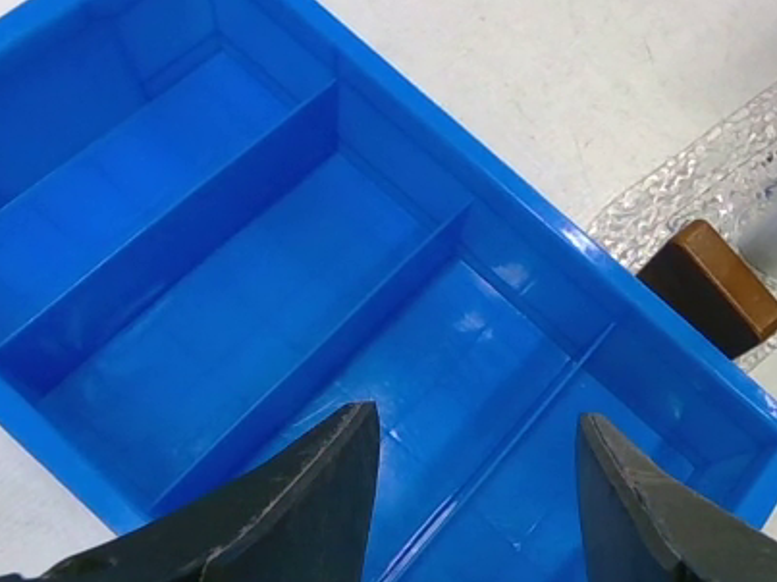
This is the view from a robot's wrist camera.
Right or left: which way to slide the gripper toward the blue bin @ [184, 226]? left
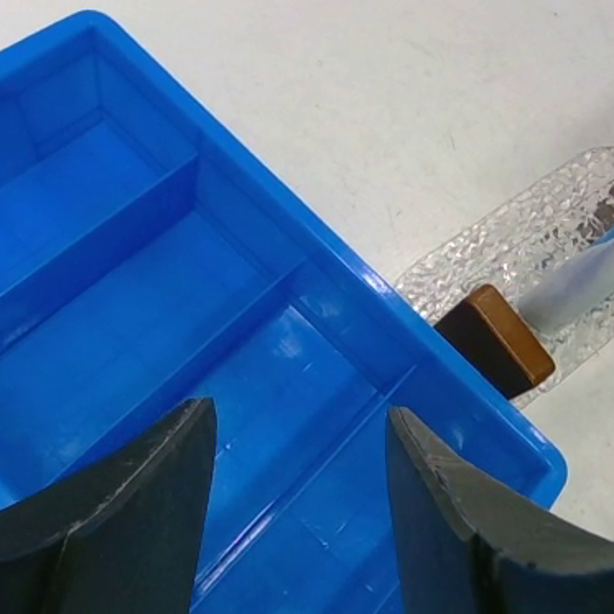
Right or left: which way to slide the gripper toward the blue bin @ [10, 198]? left
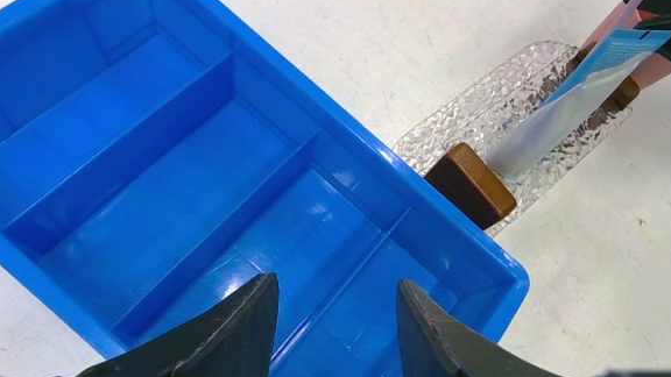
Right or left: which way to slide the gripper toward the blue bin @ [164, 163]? left
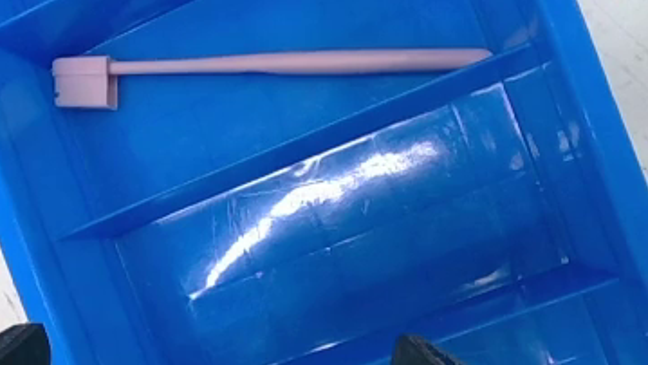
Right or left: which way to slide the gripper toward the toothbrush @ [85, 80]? left
